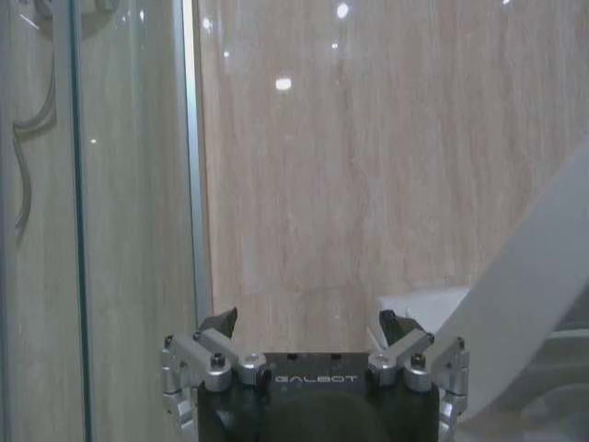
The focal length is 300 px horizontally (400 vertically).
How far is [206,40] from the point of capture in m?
0.731

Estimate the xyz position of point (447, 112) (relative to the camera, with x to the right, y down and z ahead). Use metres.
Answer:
(0.380, -0.209, 0.733)

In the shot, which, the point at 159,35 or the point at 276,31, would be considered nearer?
the point at 159,35

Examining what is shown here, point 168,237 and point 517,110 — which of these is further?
point 517,110

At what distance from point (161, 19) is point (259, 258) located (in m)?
0.444

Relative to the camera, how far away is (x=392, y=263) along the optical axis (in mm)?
690

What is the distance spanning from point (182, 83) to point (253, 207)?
0.259 metres

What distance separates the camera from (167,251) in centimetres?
58.4

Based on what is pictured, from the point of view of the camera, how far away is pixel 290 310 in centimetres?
67.1

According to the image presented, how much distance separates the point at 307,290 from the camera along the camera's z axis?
67.6 centimetres

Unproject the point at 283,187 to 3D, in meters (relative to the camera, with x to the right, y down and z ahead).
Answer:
(-0.025, -0.066, 0.697)

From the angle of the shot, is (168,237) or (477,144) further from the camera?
(477,144)

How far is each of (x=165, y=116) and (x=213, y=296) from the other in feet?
1.005

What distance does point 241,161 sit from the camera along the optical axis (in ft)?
2.297

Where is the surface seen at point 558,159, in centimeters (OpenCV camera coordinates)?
(65.9, -12.3, 73.3)

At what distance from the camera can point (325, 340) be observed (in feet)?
2.186

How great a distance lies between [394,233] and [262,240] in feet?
1.008

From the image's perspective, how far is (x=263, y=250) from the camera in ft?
2.238

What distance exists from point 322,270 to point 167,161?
1.220 feet

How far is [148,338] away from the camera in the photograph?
51.1 centimetres

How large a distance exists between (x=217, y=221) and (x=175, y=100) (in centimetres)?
21.7
